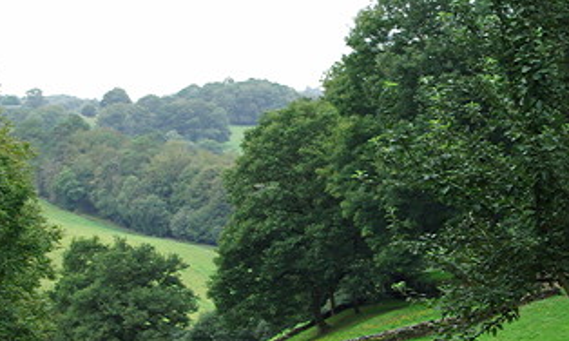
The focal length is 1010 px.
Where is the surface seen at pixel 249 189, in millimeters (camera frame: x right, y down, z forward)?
(-2252, 1249, 64502)

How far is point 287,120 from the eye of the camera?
217 feet

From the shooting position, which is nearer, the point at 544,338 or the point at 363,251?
the point at 544,338

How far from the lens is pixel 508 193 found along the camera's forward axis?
15.0 metres

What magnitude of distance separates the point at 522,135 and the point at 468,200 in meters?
1.47

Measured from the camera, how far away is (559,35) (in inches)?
598

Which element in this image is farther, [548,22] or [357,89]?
[357,89]

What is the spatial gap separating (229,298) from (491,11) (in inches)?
1934

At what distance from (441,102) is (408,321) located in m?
32.2

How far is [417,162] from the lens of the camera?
1542 cm

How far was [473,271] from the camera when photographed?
15.3 meters

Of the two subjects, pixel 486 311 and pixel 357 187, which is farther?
pixel 357 187

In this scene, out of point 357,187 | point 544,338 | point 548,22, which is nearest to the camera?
point 548,22

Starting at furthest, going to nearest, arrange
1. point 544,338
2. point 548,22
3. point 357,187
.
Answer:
point 357,187
point 544,338
point 548,22

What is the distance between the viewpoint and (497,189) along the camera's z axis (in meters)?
15.0

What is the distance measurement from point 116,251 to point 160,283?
3.59 m

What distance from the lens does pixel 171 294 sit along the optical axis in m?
64.2

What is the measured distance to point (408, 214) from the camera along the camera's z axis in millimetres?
53677

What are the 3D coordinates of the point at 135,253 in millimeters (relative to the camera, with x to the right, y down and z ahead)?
(-9876, 5476, 66332)

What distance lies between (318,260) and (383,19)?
14.4 m

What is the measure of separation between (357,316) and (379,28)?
1690 centimetres

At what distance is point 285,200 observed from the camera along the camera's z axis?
63.1m

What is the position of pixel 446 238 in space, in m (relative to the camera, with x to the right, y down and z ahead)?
(2.54, 1.07, 15.70)
